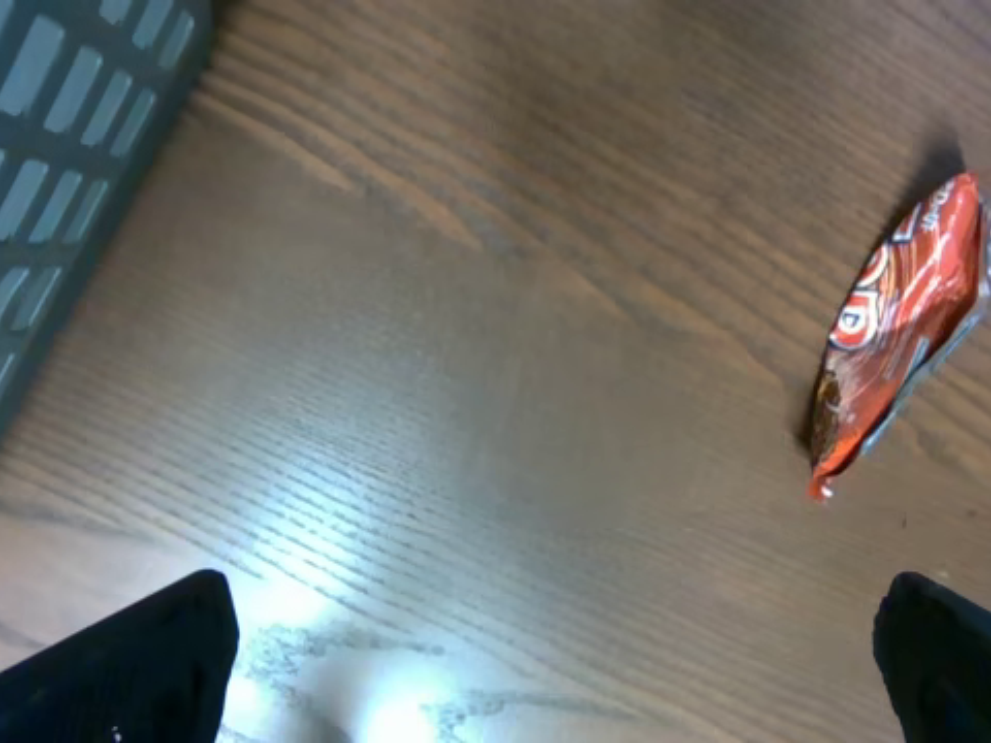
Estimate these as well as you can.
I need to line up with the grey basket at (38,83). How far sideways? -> Left by 5.5 in
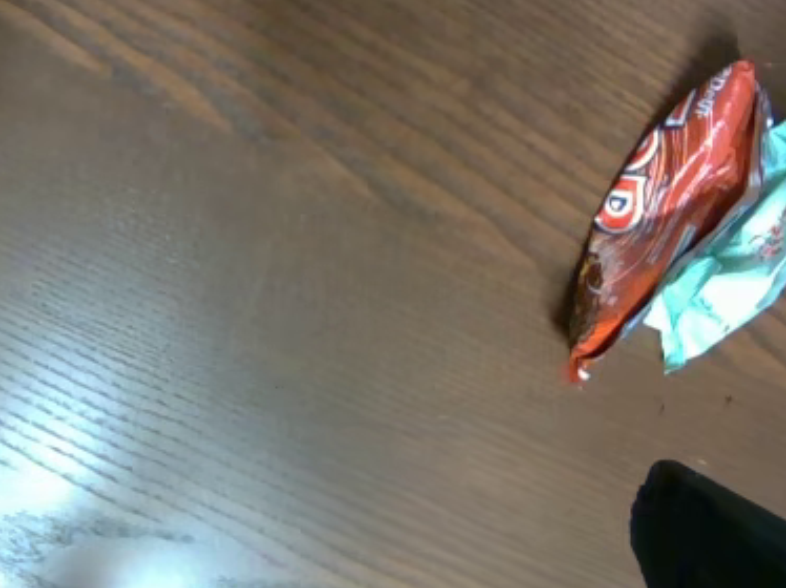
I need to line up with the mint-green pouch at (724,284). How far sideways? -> Right by 7.3 in
